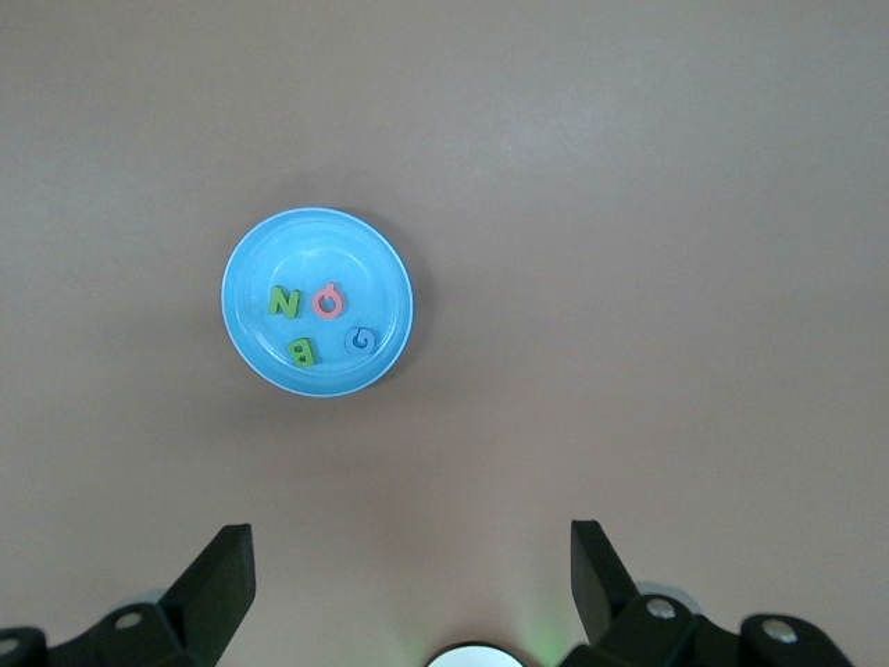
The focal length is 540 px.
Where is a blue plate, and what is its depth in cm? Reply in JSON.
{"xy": [316, 285], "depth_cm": 56.8}
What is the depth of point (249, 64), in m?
0.522
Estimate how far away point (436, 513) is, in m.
0.636
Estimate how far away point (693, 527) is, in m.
0.635
